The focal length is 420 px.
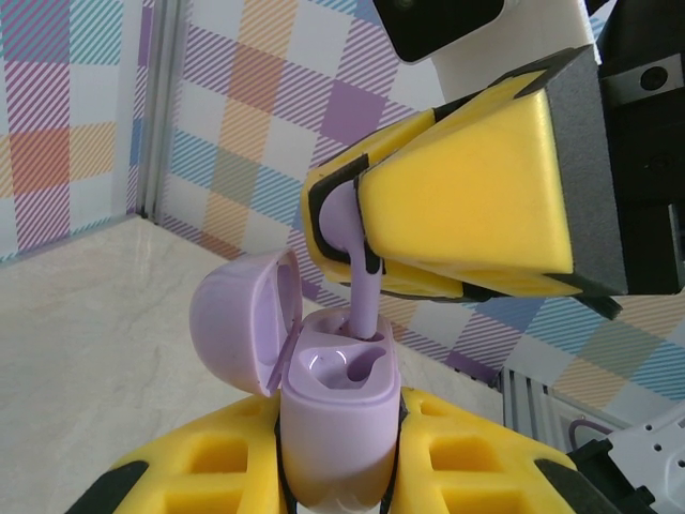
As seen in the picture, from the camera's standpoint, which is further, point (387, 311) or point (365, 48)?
point (387, 311)

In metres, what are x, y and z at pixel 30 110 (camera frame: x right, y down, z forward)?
(-0.401, -0.193, 0.545)

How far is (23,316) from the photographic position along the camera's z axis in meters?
0.50

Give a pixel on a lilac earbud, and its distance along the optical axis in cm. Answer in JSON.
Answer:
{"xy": [363, 289], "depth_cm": 8.3}

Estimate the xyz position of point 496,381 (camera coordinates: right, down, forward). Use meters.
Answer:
(0.275, 0.213, 0.722)

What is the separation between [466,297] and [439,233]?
0.06 meters

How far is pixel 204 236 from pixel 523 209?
81.7 centimetres

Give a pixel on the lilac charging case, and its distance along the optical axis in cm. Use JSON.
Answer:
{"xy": [334, 412], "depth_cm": 6.1}

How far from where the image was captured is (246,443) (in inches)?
2.62

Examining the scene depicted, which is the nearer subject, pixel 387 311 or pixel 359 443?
pixel 359 443

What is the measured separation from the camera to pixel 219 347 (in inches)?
2.77

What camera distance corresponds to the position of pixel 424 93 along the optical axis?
61.5cm

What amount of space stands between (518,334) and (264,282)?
2.330 feet

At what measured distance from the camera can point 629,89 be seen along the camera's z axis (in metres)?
0.12

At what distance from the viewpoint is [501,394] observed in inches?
26.02

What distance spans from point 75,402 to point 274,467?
18.36 inches

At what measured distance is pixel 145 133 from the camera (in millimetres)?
754

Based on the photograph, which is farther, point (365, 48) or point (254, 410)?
point (365, 48)

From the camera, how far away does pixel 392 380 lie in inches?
2.67
